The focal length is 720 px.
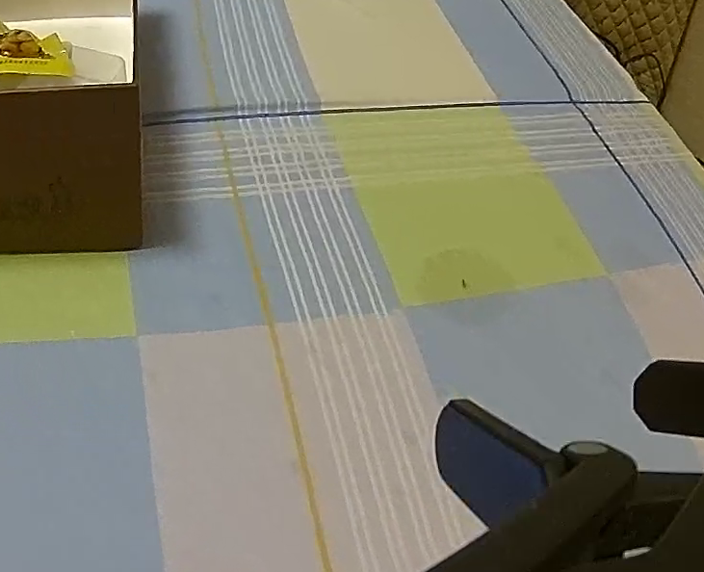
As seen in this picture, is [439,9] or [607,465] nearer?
[607,465]

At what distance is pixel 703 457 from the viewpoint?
37.4cm

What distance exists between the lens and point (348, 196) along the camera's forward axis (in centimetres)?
45.1

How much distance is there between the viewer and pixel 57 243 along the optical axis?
1.217 ft

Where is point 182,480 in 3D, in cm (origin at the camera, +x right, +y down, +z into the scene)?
(-7.5, 9.0, 31.4)

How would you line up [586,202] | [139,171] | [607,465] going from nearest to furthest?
[607,465] < [139,171] < [586,202]

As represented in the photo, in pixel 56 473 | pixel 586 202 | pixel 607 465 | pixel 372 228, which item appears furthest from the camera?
pixel 586 202

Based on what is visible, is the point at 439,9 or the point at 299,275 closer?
the point at 299,275

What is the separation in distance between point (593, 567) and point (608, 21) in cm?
109.7

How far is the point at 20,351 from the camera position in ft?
1.102

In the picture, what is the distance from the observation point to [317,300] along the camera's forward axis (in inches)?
15.51

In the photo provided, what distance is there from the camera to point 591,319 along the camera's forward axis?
0.422 meters

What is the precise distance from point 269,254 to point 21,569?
22.0 cm

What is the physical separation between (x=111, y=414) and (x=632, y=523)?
0.284m

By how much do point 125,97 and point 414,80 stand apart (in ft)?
0.953

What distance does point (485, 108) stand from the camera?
537mm

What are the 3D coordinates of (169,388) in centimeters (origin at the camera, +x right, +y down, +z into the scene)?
(-8.8, 5.1, 34.2)

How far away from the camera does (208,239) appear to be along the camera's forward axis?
408 millimetres

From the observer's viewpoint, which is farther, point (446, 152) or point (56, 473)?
point (446, 152)

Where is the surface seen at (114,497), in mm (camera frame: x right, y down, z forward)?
(-104, 97, 301)

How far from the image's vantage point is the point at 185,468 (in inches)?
12.54

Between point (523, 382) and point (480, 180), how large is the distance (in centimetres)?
15.9

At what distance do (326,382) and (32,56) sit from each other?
28.2 centimetres
